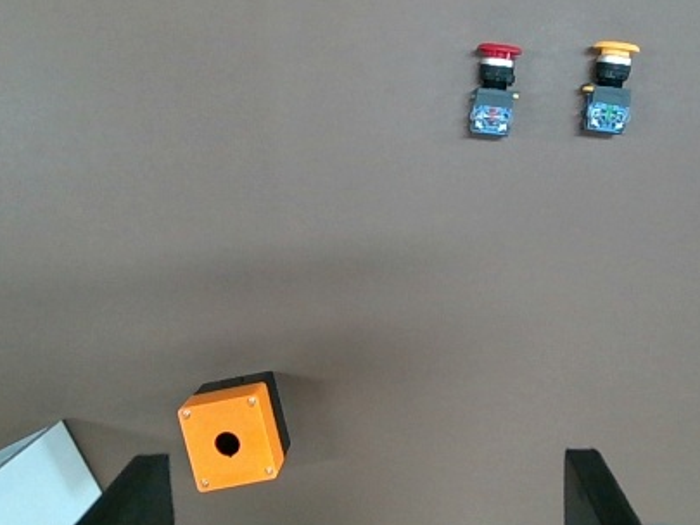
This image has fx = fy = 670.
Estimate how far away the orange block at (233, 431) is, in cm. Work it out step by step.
Actual size ≈ 9.1 cm
Opposite edges: (222, 382), (246, 483)
Apparent size = √((246 − 222)² + (483 − 382)²) = 104 px
Depth = focal length × actual size / apparent size = 670 × 9.1 / 104 = 58.6 cm
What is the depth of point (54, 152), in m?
0.612
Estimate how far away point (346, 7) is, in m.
0.590
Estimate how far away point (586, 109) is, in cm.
57.4
